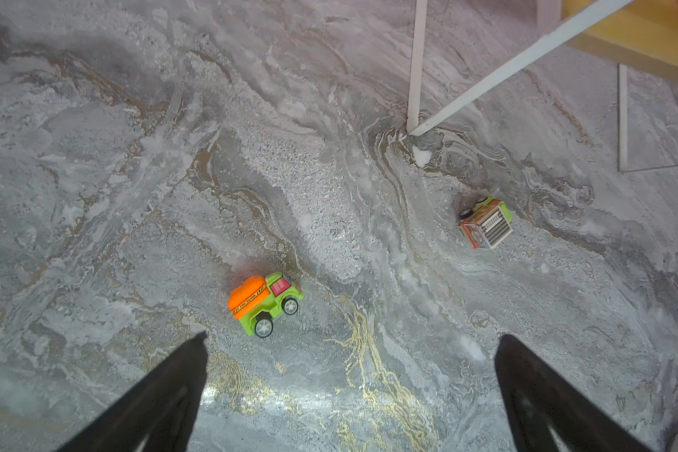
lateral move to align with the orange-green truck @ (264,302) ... Left: 6.5 centimetres
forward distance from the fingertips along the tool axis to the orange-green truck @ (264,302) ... 9.8 centimetres
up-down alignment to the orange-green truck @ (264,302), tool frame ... Down: 8.7 centimetres
